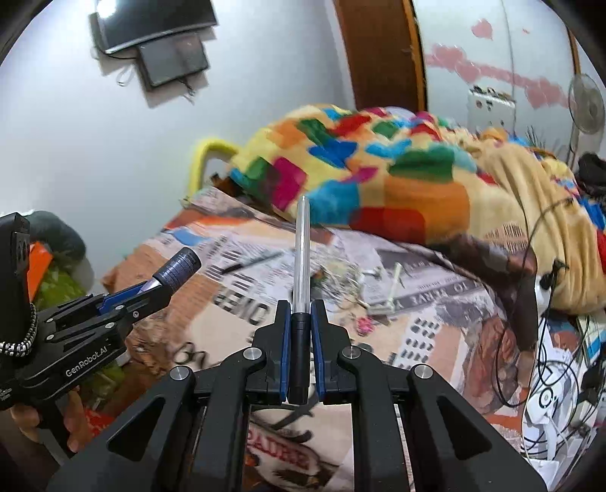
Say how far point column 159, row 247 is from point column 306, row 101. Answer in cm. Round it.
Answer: 195
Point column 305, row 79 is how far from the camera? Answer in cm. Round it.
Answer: 174
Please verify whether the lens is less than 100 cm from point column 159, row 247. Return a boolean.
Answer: True
